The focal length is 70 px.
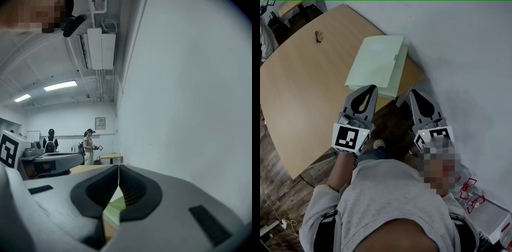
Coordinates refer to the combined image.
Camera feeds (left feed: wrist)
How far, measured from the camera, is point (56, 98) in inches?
102.24

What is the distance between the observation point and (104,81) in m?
2.358

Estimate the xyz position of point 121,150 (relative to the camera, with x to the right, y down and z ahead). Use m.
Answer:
(-0.165, 0.817, 2.416)

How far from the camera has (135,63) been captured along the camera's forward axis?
0.747 meters

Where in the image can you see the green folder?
(116, 209)

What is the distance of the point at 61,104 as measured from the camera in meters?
2.955

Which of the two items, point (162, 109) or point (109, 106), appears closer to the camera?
point (162, 109)

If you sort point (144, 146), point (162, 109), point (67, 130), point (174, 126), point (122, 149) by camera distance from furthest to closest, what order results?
point (67, 130) > point (122, 149) > point (144, 146) > point (162, 109) > point (174, 126)

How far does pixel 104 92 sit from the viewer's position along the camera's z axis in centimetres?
291.3

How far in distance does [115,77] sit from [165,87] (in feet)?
7.860

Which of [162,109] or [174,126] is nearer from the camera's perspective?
[174,126]

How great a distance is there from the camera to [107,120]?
3.322 metres

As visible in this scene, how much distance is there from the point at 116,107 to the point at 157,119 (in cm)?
286.1

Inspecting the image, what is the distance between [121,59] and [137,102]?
183.1 cm

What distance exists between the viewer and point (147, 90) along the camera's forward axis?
1.849ft

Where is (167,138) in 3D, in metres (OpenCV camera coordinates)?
(0.217, 0.062, 0.369)

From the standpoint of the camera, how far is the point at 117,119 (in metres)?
3.110

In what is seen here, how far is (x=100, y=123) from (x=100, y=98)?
3.796 feet
